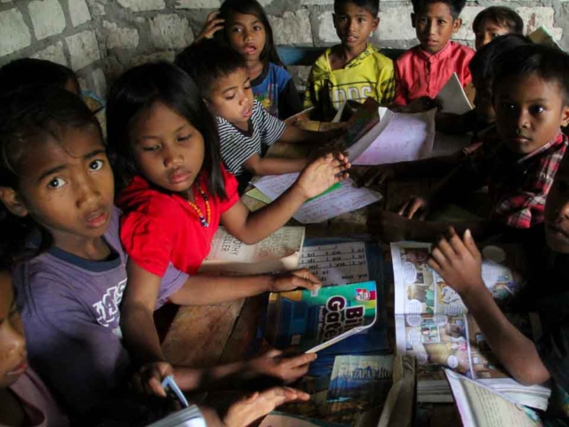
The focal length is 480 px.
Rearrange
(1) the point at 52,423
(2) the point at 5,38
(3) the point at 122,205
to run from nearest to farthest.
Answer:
(1) the point at 52,423, (3) the point at 122,205, (2) the point at 5,38

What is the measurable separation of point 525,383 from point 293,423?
38 cm

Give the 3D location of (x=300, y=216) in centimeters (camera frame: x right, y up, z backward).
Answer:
(4, -1, -124)

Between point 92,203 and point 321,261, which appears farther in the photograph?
point 321,261

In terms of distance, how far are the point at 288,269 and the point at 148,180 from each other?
0.38 meters

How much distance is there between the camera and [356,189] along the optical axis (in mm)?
1347

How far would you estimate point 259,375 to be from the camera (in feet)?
2.69

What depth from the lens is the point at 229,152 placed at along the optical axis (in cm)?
158

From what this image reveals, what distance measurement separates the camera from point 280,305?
0.94 meters

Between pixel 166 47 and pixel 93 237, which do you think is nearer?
pixel 93 237

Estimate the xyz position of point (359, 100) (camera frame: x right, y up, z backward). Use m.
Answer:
(0.36, 0.54, -2.32)

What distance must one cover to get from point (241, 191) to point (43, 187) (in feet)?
2.86

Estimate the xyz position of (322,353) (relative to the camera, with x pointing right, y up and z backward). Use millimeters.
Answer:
(65, -242, -837)

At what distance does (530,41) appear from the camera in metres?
1.58

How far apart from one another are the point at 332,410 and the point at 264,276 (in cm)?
36

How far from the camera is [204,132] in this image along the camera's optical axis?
114 cm

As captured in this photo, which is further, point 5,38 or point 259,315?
point 5,38

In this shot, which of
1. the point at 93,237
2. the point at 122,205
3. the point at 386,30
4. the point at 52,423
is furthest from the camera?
the point at 386,30

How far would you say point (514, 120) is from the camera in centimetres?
113

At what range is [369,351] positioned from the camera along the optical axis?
0.83 m

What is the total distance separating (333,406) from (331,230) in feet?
1.67

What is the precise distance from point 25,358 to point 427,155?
1209mm

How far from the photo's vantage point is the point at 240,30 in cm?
229
